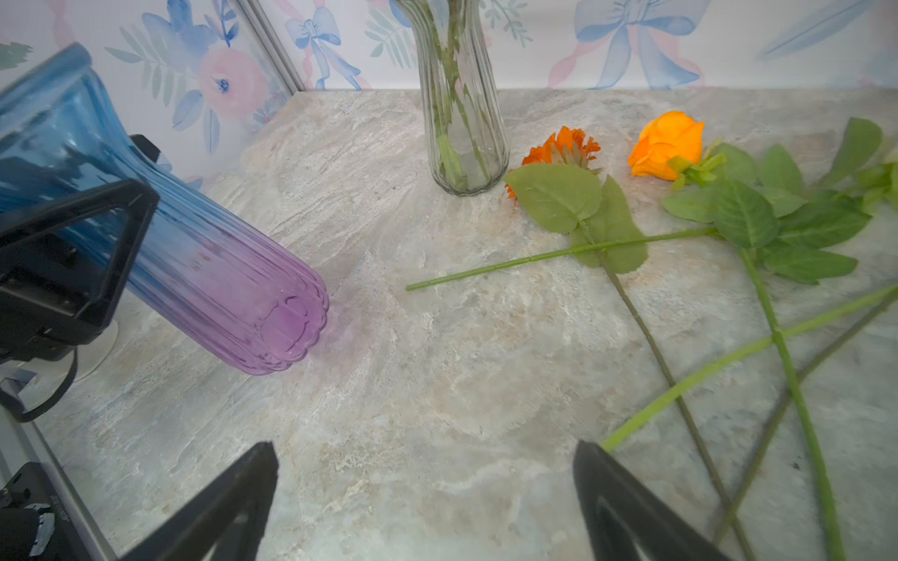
Give the distance from the end effector fingertips to the ragged orange bloom near column 565, row 147.
(a) 64 cm
(b) 246 cm
(c) 33 cm
(d) 126 cm
-> c
